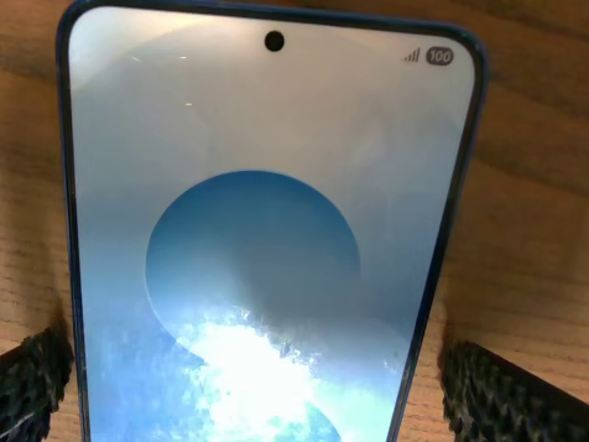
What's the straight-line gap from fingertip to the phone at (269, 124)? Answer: 0.06 m
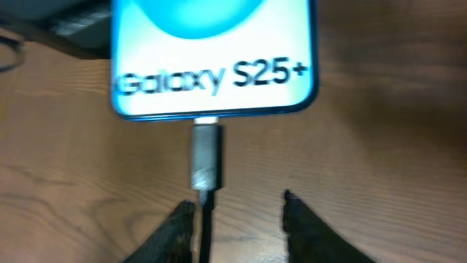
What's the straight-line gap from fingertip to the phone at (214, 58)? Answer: 0.06 m
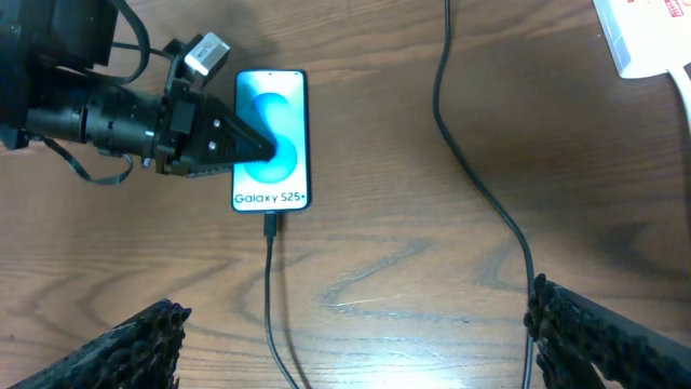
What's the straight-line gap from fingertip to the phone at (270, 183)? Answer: 0.27 m
